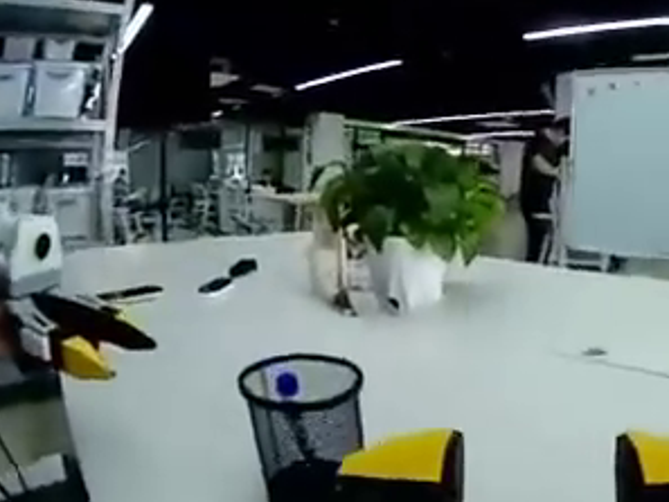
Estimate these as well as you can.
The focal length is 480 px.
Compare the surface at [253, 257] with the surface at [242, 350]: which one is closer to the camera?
surface at [242, 350]
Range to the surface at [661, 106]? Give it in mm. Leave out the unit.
1111
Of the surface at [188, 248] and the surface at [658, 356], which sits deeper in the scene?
surface at [188, 248]
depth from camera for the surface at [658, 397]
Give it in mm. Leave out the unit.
408
